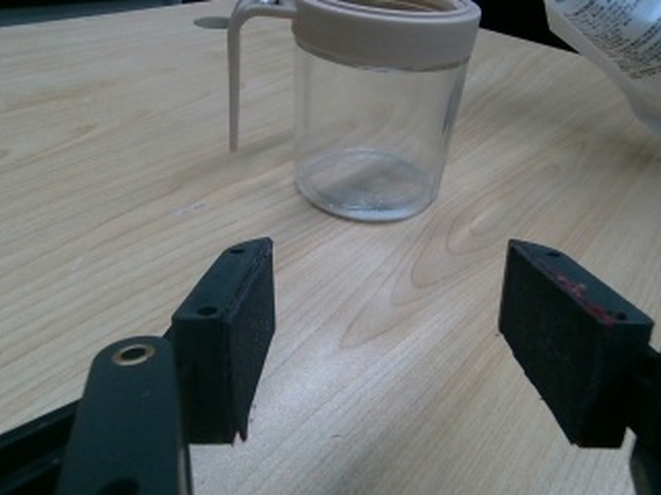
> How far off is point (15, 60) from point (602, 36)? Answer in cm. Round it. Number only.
42
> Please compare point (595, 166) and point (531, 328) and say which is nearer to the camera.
point (531, 328)
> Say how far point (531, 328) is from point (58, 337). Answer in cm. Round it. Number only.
15
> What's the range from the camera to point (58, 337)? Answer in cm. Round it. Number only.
16
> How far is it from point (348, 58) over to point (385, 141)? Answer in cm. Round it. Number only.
4
